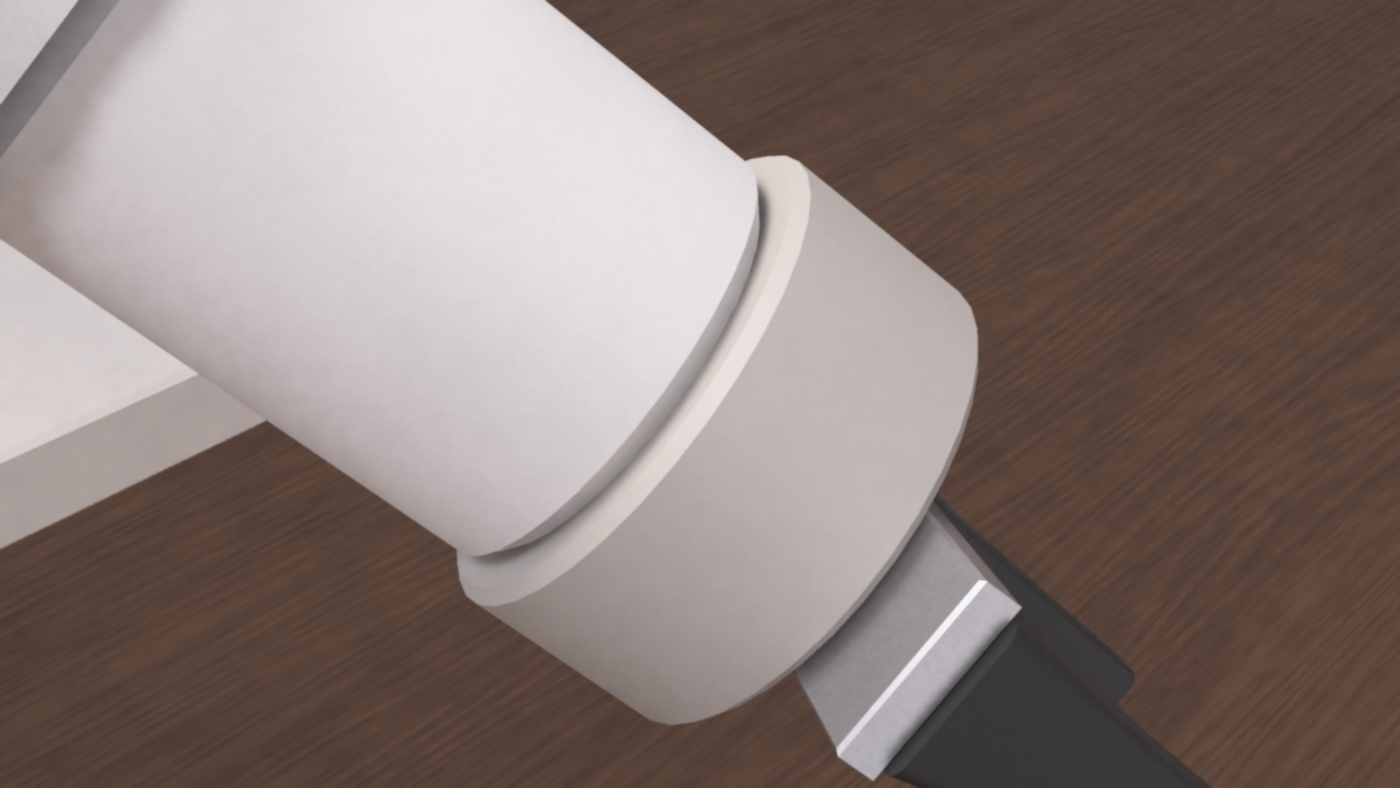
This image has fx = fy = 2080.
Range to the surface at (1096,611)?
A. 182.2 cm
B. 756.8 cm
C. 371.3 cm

A

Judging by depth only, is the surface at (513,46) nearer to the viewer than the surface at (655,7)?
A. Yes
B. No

A

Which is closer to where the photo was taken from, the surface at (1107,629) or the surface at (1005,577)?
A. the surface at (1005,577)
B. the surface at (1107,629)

A

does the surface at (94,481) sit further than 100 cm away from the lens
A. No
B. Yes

A

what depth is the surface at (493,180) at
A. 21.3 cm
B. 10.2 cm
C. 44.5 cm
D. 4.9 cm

A

